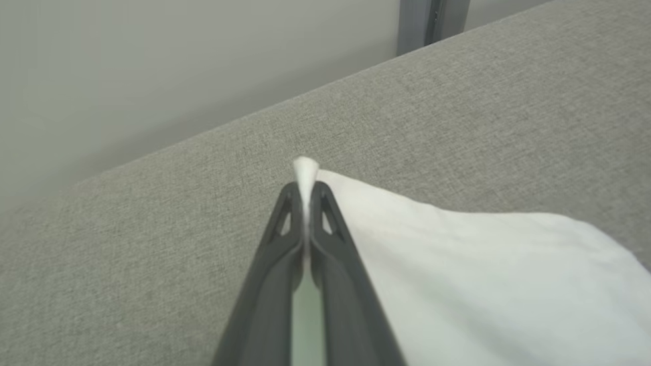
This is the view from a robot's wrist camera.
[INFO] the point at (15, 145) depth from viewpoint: 43.0 cm
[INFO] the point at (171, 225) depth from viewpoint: 17.0 cm
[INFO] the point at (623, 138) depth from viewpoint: 14.7 cm
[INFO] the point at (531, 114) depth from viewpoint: 16.3 cm
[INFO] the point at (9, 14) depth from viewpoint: 33.5 cm
